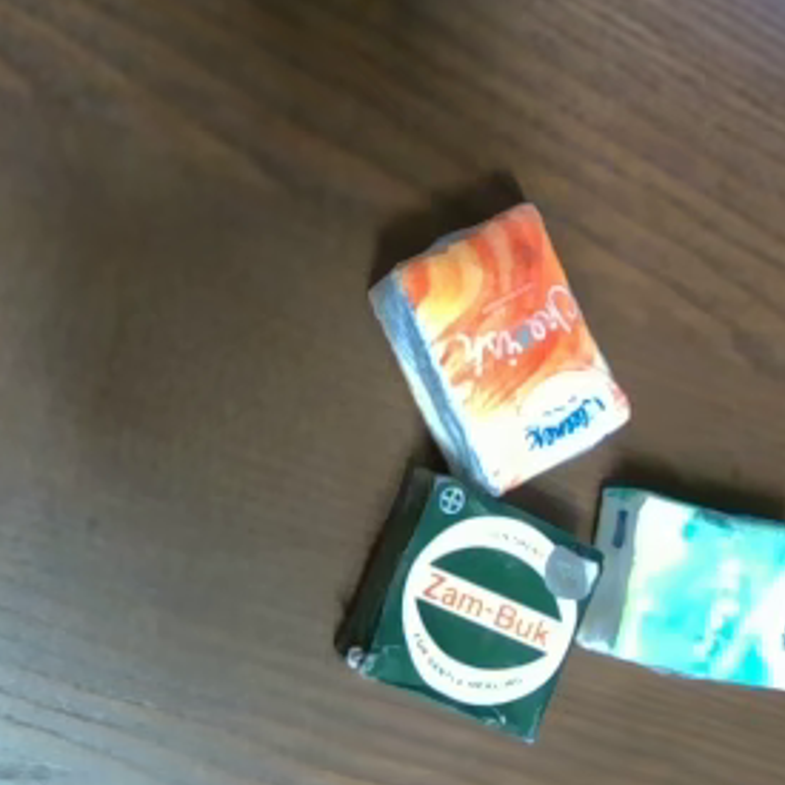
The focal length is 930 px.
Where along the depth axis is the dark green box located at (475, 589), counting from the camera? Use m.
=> About 0.273 m.
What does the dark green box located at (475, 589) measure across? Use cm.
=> I'd put it at 6.6 cm.
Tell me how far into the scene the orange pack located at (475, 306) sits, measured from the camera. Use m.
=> 0.265 m, roughly.
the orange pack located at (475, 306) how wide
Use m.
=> roughly 0.054 m
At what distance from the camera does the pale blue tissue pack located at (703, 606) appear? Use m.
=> The pale blue tissue pack located at (703, 606) sits about 0.288 m away.
